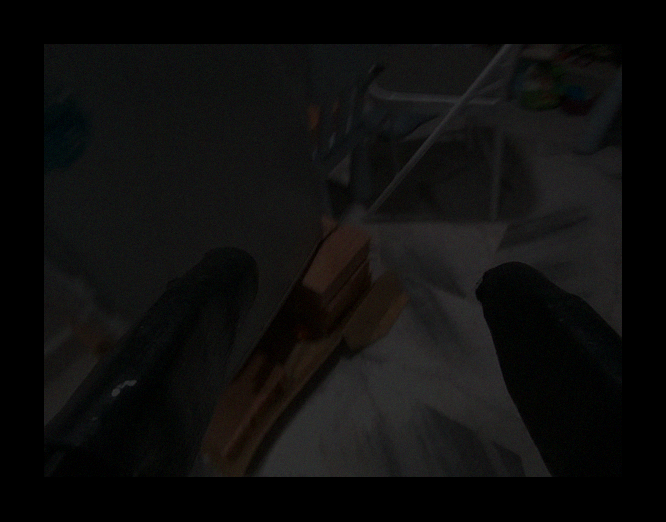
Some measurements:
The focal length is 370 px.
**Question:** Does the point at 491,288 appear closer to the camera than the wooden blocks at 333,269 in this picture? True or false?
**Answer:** True

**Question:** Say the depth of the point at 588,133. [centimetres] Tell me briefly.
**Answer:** 129.8 centimeters or so.

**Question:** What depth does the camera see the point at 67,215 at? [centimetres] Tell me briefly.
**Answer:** That's 33.9 centimeters.

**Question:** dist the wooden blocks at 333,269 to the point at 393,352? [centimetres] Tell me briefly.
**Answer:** Roughly 25.6 centimeters.

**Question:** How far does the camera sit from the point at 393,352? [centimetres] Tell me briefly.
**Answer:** Maybe 87.3 centimeters.

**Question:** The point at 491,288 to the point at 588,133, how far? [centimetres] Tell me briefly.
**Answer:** About 156.0 centimeters, straight-line.

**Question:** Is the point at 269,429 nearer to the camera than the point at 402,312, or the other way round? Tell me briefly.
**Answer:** It looks like the point at 269,429 is nearer.

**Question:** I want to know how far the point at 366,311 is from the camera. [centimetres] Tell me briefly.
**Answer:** Looks like 87.9 centimeters.

